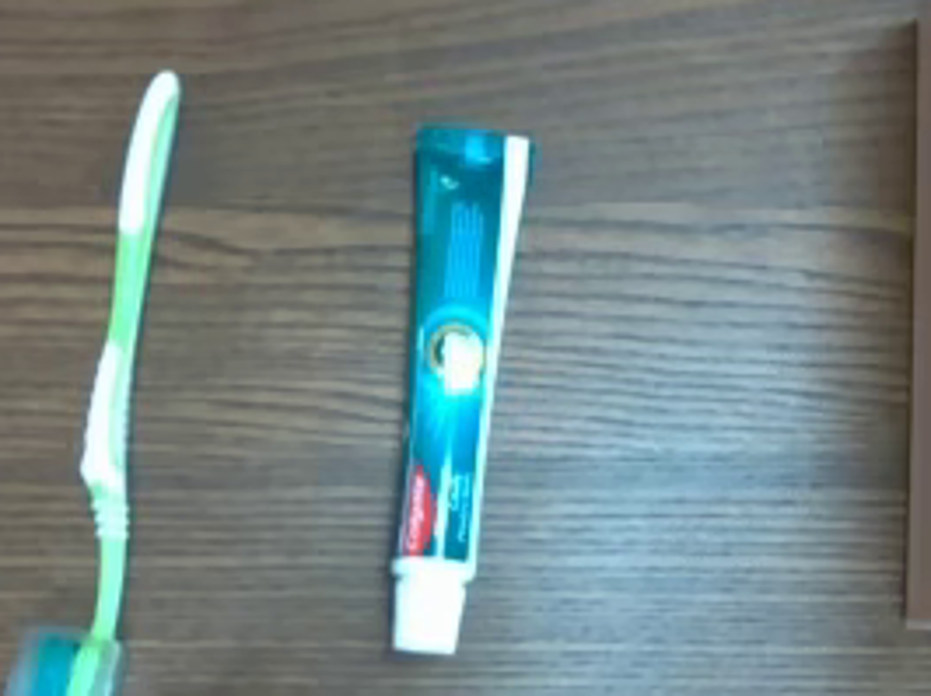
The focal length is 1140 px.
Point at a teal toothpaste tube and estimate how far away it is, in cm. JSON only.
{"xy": [467, 159], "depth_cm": 31.7}
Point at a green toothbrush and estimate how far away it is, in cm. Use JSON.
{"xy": [64, 680], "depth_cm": 27.8}
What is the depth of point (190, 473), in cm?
30.2
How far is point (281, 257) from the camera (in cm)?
31.5
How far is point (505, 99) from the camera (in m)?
0.33
